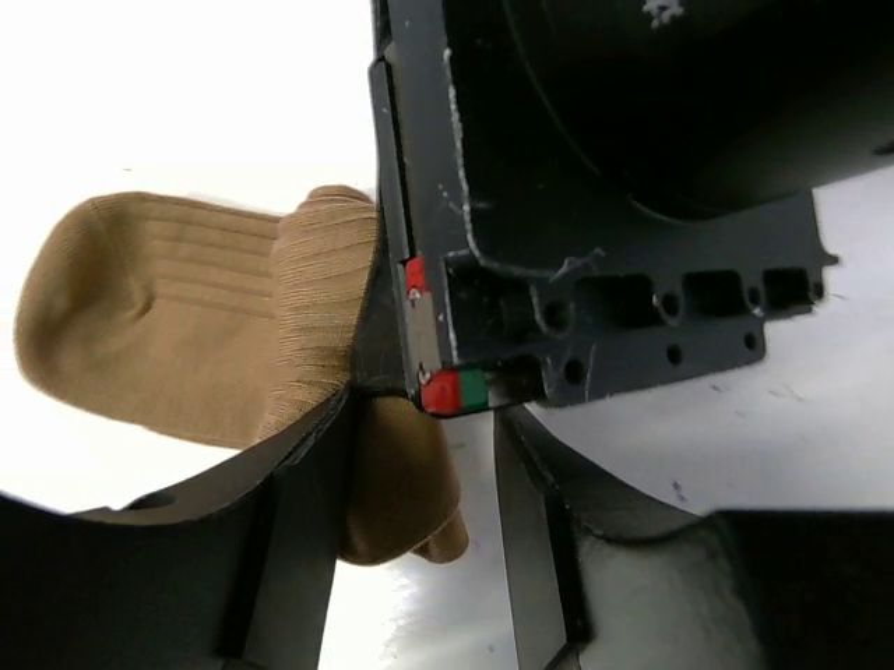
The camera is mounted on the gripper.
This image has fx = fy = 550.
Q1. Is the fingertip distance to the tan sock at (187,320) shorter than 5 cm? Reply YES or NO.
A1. NO.

